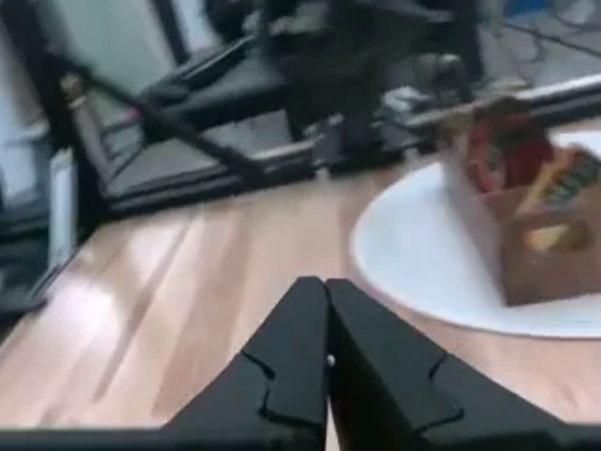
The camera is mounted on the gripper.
Operator: What's the distance from my viewpoint to pixel 106,214? Tell me briefly.
Robot: About 78.6 cm from the camera.
Operator: Pixel 310,192: less than 30 cm from camera? Answer yes or no.
Robot: No.
Operator: Distance, pixel 179,93 to pixel 106,214? Tell me briefly.
Robot: 44.1 cm
Operator: Length of the straight line joining pixel 434,166 and pixel 355,158? Tell me briefly.
Robot: About 9.8 cm.
